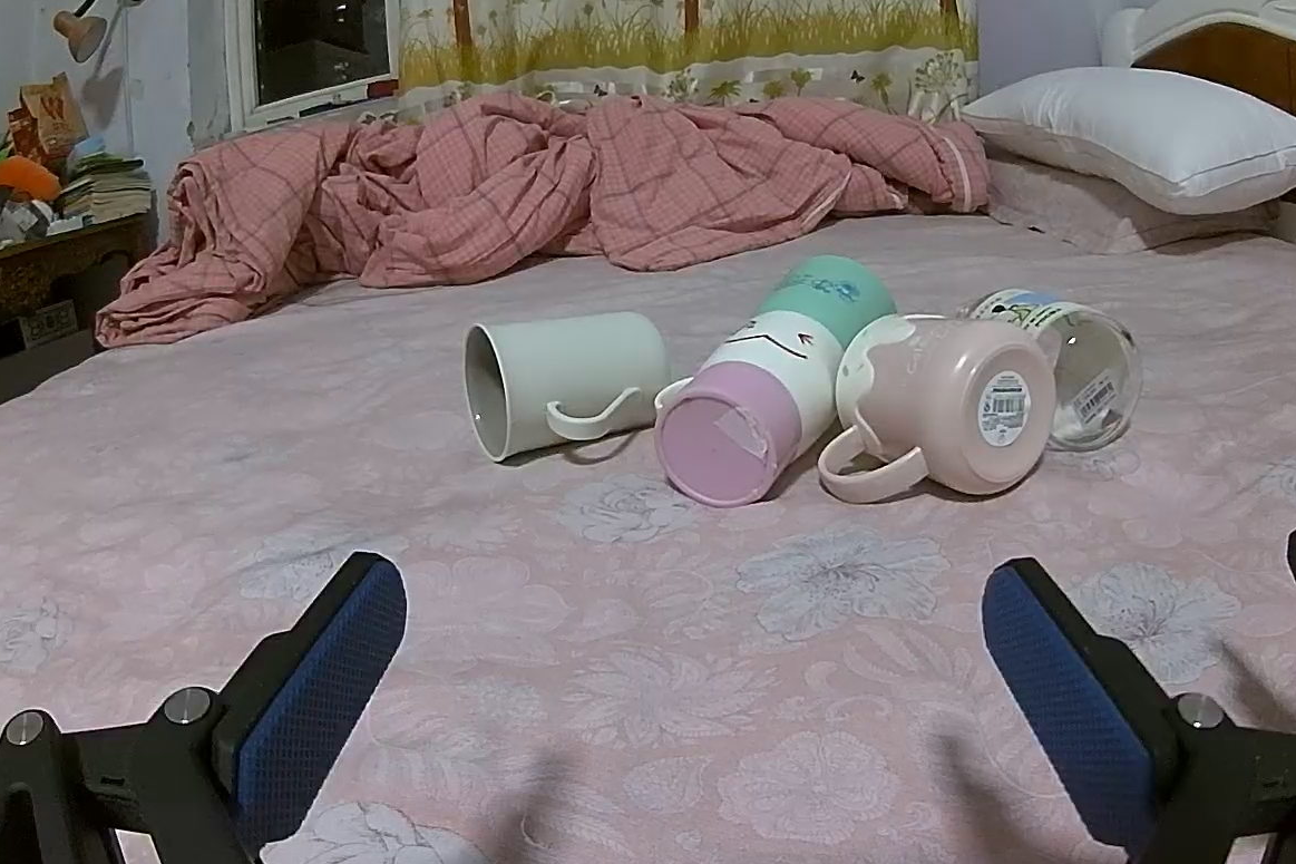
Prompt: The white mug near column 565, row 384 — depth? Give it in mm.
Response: Estimated at 378 mm.

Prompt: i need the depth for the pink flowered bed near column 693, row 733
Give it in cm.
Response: Close to 18.0 cm.

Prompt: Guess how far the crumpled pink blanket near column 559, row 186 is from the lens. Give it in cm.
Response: Roughly 102.7 cm.

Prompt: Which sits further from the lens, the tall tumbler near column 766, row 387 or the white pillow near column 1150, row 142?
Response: Farther: the white pillow

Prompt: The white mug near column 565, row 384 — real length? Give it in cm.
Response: Looks like 12.8 cm.

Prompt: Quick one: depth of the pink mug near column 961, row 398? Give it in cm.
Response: Its depth is about 28.3 cm.

